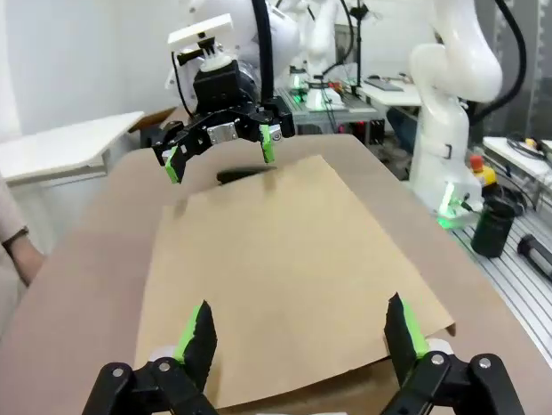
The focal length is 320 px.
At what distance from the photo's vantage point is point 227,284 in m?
0.22

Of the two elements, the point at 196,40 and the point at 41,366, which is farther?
the point at 196,40

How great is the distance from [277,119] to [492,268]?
530 mm

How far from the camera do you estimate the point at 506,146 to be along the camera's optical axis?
2.828 feet

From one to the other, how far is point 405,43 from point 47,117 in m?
3.33

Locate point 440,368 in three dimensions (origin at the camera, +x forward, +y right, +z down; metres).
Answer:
(0.086, 0.053, 0.052)

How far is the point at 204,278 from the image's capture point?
0.754 ft

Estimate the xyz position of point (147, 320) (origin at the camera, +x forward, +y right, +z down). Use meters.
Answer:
(0.202, -0.090, 0.078)

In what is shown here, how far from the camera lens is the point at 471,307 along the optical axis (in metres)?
0.29

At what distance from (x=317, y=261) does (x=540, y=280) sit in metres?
0.59

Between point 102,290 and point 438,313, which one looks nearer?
point 438,313

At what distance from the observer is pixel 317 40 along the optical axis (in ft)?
5.15

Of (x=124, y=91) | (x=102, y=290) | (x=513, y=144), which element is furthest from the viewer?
(x=124, y=91)

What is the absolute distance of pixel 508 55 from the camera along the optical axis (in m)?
2.23

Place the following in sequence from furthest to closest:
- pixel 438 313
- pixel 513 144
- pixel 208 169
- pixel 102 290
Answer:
pixel 513 144, pixel 208 169, pixel 102 290, pixel 438 313

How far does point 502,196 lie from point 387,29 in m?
2.86

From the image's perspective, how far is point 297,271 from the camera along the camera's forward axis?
215 millimetres

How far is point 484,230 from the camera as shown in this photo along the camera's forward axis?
0.56 meters

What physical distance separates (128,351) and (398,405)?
27.6 cm

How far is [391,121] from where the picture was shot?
2.09 metres

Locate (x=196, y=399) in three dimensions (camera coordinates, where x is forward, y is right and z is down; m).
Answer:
(0.080, -0.023, 0.055)

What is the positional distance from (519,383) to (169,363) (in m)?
0.30

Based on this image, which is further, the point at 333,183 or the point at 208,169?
the point at 208,169
